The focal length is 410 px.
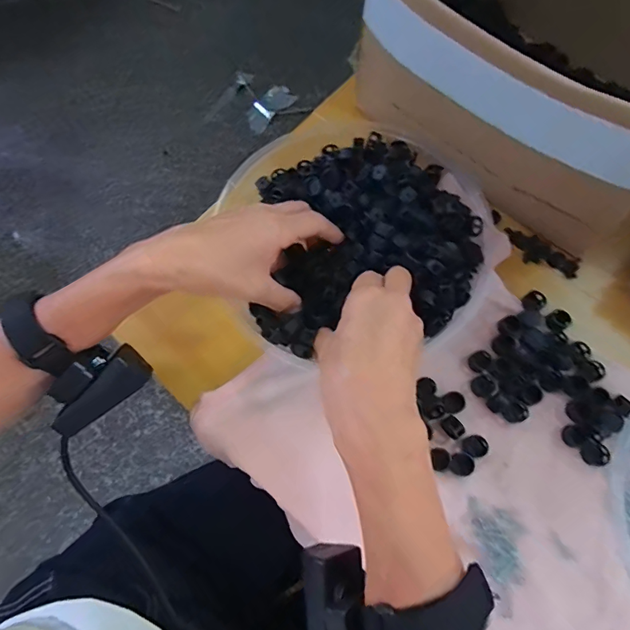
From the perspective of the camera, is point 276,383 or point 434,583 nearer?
point 434,583

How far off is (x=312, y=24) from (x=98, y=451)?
1.193 metres

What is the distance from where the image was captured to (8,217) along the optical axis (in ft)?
3.330

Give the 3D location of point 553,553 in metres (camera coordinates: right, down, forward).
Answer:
(0.171, 0.171, 0.297)

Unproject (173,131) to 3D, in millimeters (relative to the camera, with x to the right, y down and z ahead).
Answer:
(-373, -486, 1094)

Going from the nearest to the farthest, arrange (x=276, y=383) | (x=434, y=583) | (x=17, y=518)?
(x=434, y=583) → (x=276, y=383) → (x=17, y=518)

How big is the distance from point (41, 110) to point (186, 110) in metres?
0.373

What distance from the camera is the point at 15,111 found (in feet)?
3.568

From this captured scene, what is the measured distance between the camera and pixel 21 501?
81.3cm

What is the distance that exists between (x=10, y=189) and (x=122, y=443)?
702 mm

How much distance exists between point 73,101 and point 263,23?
55.2 cm

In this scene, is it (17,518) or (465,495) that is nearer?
(465,495)

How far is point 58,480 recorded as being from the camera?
83.0cm

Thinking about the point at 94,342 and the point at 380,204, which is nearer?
the point at 94,342

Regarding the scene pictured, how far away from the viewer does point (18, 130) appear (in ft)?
3.497

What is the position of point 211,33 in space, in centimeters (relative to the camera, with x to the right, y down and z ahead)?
(-29.0, -78.5, 115.4)

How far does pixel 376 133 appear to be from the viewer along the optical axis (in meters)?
0.385

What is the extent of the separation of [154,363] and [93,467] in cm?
62.6

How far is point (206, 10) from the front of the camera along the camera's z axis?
1.325 m

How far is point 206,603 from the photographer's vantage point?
391mm

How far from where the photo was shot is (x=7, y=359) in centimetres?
27.5

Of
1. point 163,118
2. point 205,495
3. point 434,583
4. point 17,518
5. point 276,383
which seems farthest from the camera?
point 163,118

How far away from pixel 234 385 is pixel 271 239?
0.124 metres
